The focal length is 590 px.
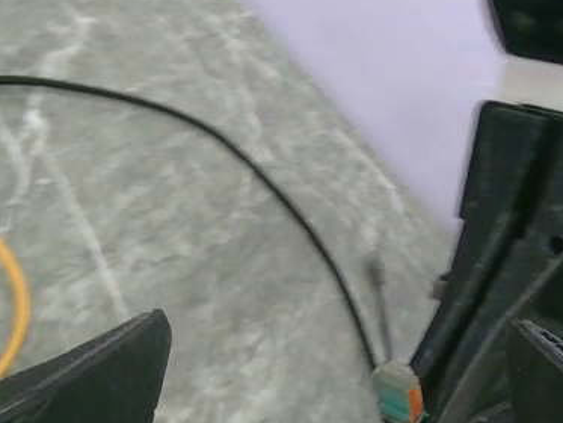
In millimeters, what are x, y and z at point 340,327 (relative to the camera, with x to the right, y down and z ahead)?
(53, 103, 517)

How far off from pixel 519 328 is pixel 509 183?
0.09 m

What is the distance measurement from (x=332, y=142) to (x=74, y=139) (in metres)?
0.31

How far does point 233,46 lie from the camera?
2.232 feet

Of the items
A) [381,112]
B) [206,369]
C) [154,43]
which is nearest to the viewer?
[206,369]

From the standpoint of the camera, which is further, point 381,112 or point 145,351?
point 381,112

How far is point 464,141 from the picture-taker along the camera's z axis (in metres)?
0.73

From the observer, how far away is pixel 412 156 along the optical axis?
2.525ft

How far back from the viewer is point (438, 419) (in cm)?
17.5

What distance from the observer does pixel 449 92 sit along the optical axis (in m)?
0.71

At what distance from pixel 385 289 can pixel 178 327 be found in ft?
0.79

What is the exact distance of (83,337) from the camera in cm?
37.9

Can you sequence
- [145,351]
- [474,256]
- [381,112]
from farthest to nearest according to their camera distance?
[381,112]
[474,256]
[145,351]

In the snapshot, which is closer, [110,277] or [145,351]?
[145,351]

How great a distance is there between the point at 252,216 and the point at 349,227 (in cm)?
12.2

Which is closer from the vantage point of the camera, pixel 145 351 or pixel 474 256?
pixel 145 351

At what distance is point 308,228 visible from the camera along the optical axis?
1.872ft

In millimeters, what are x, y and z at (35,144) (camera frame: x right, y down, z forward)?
(-171, -46, 445)

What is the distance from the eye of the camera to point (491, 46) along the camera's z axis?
26.29 inches

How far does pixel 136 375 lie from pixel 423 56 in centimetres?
65.3

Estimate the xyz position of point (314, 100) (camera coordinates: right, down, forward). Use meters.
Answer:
(0.042, -0.131, 0.719)

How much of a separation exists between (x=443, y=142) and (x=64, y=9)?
0.44 meters

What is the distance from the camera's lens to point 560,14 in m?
0.19
